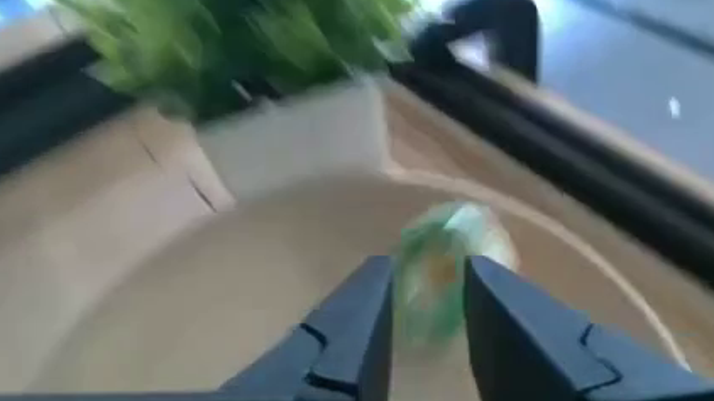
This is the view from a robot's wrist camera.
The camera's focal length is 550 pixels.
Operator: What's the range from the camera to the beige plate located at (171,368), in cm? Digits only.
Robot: 17.7
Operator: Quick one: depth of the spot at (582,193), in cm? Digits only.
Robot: 20.3
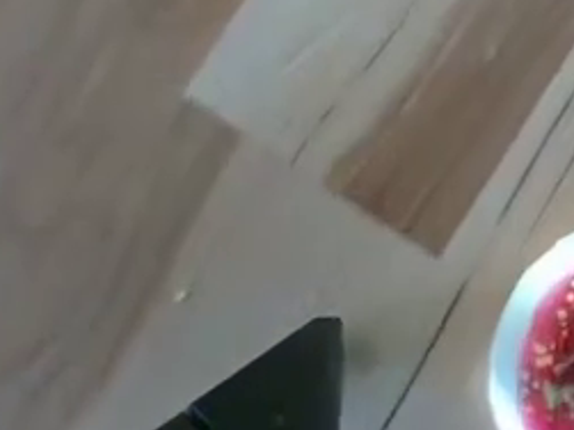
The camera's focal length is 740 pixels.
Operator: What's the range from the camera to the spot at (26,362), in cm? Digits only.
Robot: 10.9
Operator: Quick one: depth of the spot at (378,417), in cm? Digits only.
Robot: 11.3
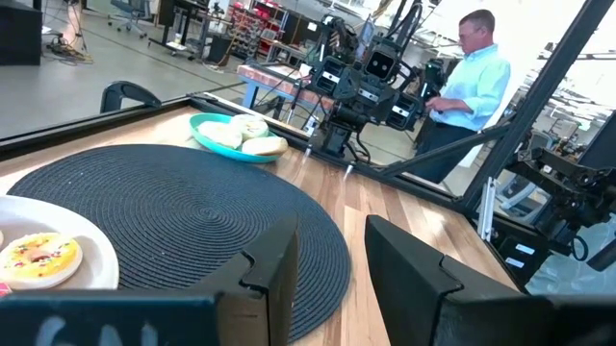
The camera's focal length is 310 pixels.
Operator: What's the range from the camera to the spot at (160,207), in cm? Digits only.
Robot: 37.0
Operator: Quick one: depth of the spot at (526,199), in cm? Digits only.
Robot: 261.7
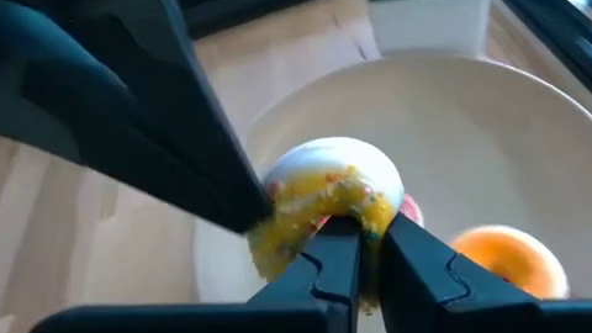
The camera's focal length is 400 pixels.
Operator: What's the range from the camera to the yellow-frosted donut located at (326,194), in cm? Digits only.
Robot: 9.2
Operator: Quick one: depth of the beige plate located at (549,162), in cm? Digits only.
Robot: 17.6
